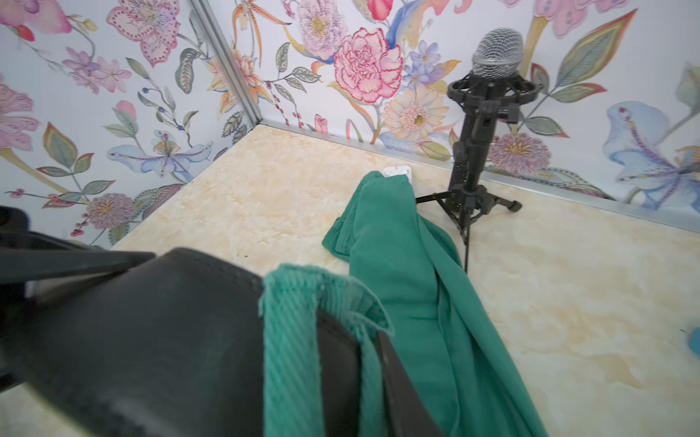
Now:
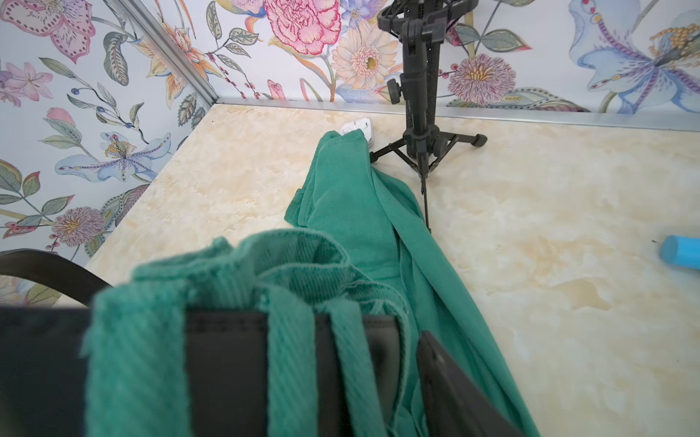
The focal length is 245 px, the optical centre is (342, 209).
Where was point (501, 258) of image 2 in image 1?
[534, 320]
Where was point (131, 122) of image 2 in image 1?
[183, 126]
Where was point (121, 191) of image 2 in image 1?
[156, 185]
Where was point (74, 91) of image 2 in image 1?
[145, 90]
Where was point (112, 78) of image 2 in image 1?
[178, 85]
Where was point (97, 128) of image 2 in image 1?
[153, 125]
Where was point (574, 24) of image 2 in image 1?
[609, 126]
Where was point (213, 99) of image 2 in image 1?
[257, 120]
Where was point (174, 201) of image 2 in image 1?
[210, 206]
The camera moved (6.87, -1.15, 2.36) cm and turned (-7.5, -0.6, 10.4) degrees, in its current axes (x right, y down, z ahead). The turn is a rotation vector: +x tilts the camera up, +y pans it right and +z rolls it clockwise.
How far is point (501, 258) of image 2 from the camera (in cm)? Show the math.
Same point in image 1: (534, 320)
Lens distortion: small, but non-square pixels can throw off triangulation
Depth by eye ~ 27.8 cm
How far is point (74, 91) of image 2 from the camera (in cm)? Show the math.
Same point in image 1: (145, 90)
Lens distortion: small, but non-square pixels can throw off triangulation
Depth by eye ~ 52.2 cm
